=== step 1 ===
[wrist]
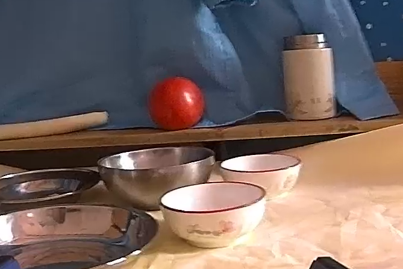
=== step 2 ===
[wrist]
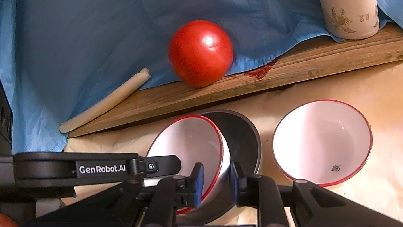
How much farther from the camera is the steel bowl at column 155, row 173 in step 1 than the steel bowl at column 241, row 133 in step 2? 253 mm
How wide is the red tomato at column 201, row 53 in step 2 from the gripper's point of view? 71 mm
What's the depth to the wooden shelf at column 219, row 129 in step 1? 559 mm
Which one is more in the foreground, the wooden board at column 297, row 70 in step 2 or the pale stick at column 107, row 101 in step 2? The wooden board
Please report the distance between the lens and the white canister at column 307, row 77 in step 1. 545 mm
